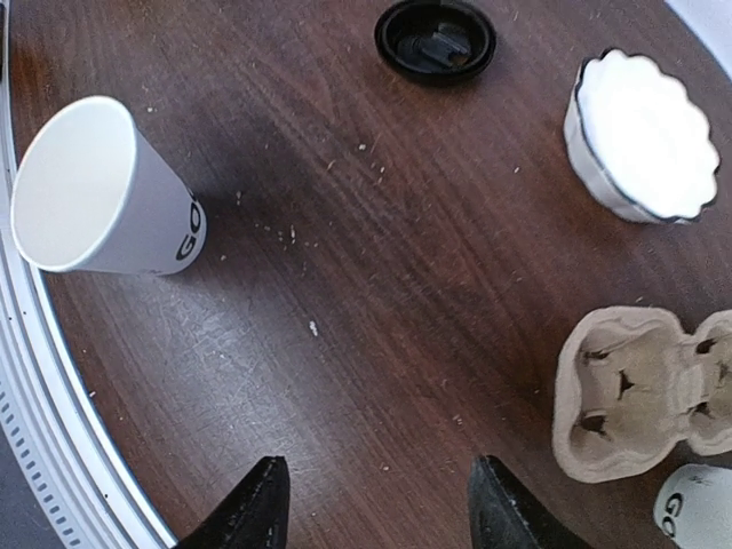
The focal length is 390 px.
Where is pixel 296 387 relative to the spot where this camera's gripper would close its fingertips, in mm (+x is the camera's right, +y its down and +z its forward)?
(-49, 18, 141)

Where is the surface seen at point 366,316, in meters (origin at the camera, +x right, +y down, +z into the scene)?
(-0.003, 0.028, 0.239)

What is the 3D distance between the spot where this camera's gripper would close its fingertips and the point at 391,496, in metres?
0.16

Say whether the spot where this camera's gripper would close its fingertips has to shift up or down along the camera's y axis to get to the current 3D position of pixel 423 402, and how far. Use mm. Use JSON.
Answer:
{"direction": "down", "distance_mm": 27}

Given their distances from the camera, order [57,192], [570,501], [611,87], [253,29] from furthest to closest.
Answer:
1. [253,29]
2. [611,87]
3. [570,501]
4. [57,192]

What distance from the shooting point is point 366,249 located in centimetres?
24.6

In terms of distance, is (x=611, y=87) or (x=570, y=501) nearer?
(x=570, y=501)

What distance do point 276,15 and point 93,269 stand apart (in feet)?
0.84

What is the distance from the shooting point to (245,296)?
9.51 inches

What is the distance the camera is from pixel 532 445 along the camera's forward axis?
225 mm

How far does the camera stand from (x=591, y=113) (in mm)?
221

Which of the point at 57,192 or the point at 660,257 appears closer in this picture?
the point at 57,192

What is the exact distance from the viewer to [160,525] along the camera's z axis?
21.6cm

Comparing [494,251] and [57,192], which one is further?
[494,251]

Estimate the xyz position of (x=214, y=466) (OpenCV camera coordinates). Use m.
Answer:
(-0.106, 0.131, 0.225)

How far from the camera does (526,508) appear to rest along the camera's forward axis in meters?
0.06

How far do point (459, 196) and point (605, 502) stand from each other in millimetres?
252

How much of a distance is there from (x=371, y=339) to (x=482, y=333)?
0.07 meters

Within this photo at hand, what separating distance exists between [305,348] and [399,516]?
12.8 centimetres

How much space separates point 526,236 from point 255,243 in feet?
0.59

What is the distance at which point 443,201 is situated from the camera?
250 millimetres

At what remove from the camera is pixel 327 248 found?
0.806ft

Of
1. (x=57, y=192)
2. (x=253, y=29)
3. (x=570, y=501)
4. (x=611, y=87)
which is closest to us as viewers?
(x=57, y=192)

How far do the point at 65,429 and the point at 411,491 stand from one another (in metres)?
0.27

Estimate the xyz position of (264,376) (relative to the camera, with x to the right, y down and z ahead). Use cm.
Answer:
(-6.8, 6.7, 23.4)

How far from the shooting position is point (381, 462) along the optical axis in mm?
225

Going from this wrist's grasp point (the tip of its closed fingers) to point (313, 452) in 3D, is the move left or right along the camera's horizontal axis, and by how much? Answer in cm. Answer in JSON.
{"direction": "left", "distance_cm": 3.8}
